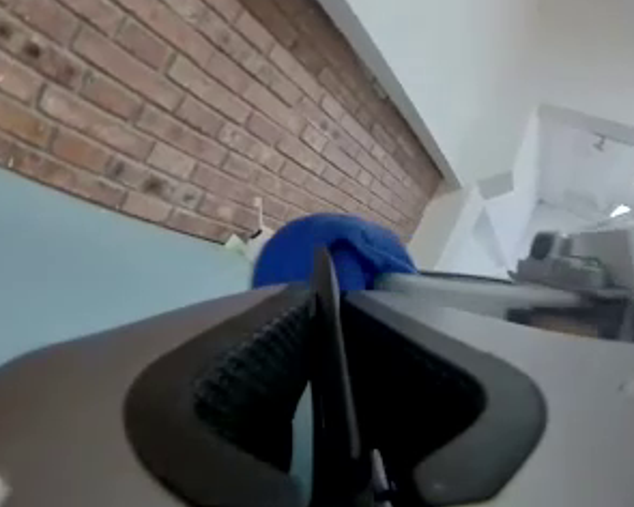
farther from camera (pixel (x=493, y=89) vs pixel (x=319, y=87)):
pixel (x=493, y=89)
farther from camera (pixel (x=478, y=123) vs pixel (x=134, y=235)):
pixel (x=478, y=123)
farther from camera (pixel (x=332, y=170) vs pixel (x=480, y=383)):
pixel (x=332, y=170)
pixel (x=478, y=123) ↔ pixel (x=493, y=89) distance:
20.7cm
